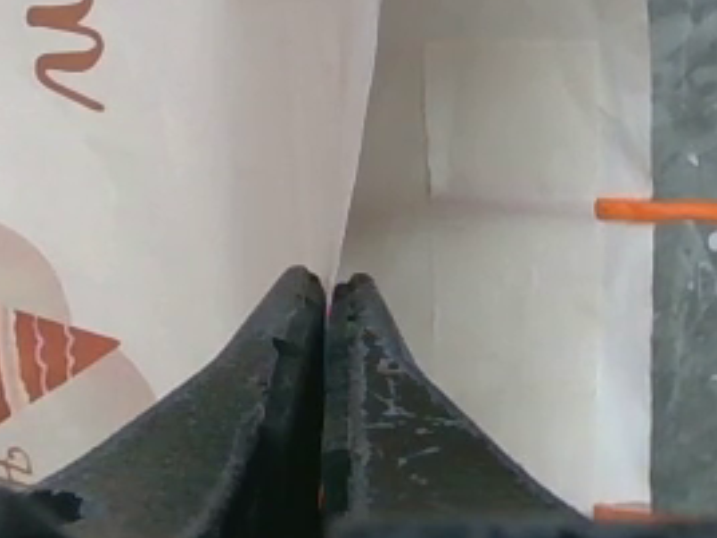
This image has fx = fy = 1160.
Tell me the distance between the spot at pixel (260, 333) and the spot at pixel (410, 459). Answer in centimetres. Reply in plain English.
Estimated: 3.5cm.

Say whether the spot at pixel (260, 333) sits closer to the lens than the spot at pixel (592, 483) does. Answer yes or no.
Yes

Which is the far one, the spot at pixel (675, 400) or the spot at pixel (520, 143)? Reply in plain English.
The spot at pixel (675, 400).

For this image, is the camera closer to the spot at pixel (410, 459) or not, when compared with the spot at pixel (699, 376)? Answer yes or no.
Yes

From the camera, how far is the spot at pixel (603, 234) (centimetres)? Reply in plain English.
Looks like 27.8cm.

